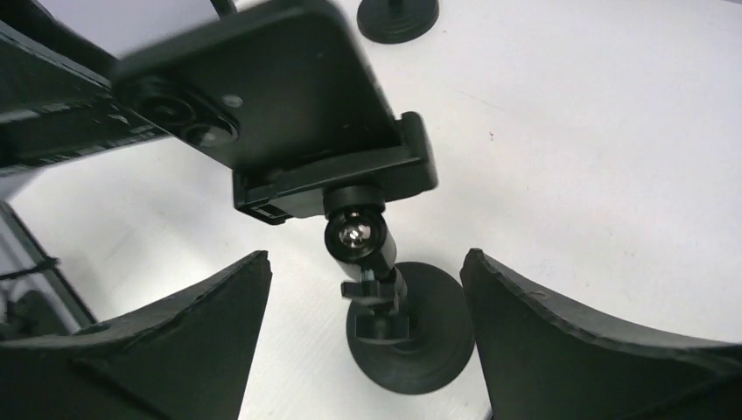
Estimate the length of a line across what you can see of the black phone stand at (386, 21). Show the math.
True size ≈ 10.7 cm
Edge pixels: (357, 21), (436, 21)
Size in the image = 436 - 357 = 79 px
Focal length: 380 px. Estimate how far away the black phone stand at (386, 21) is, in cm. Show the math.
Depth = focal length * true size / size in the image = 380 * 10.7 / 79 = 51.5 cm
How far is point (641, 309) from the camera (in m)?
0.305
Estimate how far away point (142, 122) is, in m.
0.191
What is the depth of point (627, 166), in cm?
36.2
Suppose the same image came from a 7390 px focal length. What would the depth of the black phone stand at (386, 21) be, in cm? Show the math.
Depth = focal length * true size / size in the image = 7390 * 10.7 / 79 = 1000.9 cm
